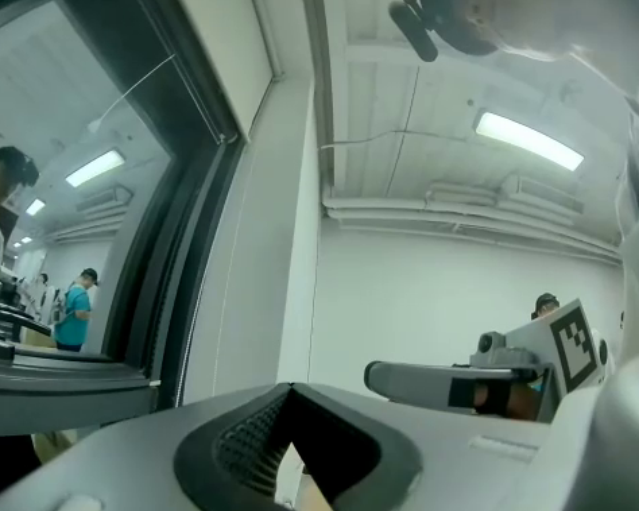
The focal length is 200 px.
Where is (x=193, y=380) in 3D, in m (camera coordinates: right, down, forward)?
(-0.294, 0.292, 0.365)

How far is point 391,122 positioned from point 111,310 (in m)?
2.10

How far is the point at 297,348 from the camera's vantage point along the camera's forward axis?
1.908 ft

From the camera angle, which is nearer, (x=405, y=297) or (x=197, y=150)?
(x=197, y=150)

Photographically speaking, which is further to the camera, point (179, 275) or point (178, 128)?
point (178, 128)

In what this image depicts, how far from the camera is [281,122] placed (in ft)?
2.51

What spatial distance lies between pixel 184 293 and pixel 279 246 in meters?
0.27

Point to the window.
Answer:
[12,213]

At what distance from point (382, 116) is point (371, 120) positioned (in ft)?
0.31

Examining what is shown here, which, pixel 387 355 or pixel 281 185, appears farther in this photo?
pixel 387 355

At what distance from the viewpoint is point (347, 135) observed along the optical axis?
59.47 inches

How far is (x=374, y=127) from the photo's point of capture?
1.64 m

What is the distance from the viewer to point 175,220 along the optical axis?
1.517 feet

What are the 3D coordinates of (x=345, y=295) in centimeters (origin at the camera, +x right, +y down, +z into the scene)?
(27.7, 41.5, 208.3)

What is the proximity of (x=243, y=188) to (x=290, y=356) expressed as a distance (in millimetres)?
527

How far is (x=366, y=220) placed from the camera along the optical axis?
7.679 feet

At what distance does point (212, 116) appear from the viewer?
53.0cm

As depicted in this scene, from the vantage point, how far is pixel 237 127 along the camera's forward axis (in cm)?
62.4
